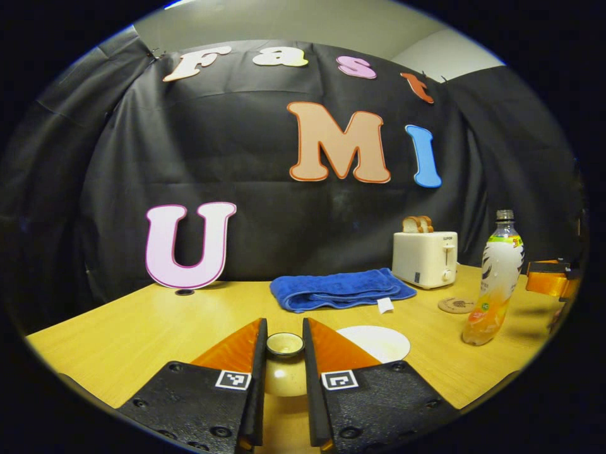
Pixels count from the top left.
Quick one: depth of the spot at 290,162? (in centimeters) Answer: about 60.1 centimeters
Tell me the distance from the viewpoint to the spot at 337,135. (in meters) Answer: about 0.600 meters
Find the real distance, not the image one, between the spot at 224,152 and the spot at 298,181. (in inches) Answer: about 10.5 inches
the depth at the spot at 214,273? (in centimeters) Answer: about 52.4 centimeters
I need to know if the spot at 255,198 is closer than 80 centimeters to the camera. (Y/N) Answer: Y
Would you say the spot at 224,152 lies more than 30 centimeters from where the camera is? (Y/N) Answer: Y
